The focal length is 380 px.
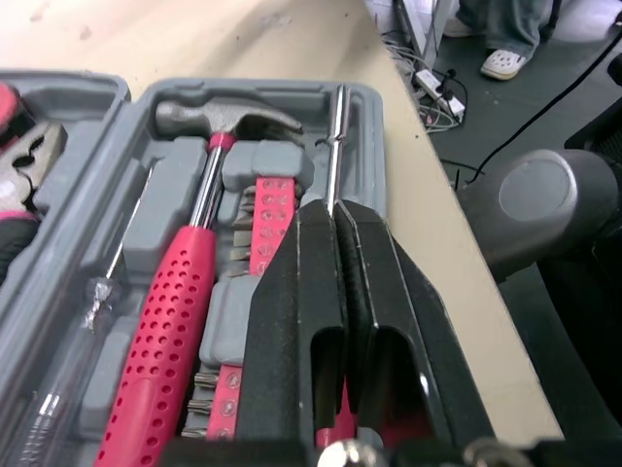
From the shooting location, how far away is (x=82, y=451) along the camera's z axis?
115 mm

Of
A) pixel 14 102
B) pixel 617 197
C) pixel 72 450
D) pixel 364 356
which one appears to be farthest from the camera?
pixel 617 197

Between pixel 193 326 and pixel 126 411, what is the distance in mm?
31

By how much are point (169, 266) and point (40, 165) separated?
8.9cm

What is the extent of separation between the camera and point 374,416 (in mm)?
64

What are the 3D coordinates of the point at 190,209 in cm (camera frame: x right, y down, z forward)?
(-5.1, -1.0, 16.3)

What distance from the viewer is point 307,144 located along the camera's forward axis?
0.639ft

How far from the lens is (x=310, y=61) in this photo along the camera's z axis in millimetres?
269

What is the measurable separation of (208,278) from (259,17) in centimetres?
26.5

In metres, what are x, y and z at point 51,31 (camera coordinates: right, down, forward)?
(-0.229, -0.177, 0.331)

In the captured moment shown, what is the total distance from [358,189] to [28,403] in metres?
0.140

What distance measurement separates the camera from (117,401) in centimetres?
11.6

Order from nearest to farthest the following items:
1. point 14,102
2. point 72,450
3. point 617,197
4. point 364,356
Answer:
point 364,356
point 72,450
point 14,102
point 617,197

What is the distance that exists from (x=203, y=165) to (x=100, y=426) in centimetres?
11.1

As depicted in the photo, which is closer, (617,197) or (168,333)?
(168,333)

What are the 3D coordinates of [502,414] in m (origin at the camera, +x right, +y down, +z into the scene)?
(0.065, 0.062, 0.128)

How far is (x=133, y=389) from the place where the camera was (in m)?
0.115

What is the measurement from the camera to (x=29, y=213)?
155 mm

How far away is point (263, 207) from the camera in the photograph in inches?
6.14

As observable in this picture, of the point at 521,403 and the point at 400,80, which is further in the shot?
the point at 400,80

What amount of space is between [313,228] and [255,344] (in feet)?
0.089

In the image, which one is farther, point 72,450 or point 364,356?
point 72,450

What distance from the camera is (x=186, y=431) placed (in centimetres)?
11.8
